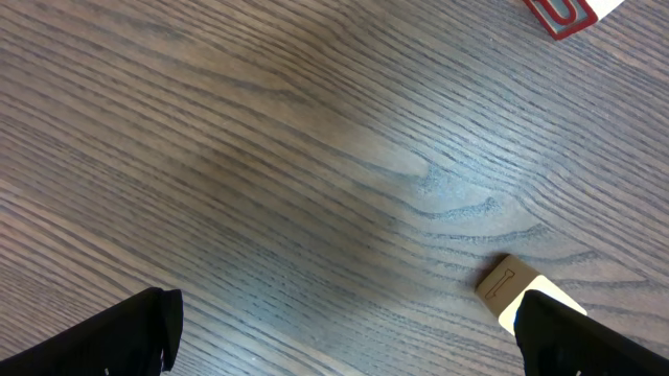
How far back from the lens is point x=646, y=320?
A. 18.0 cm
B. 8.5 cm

A

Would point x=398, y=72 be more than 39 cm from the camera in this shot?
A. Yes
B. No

B

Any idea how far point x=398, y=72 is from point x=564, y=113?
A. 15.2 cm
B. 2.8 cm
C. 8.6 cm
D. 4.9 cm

C

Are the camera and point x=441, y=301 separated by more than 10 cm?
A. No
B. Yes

B

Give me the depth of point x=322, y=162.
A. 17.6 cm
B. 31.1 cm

A

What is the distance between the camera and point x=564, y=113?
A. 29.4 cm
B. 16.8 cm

B

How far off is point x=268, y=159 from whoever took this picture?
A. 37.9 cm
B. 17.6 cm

B

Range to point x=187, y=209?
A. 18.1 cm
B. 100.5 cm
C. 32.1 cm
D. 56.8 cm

A

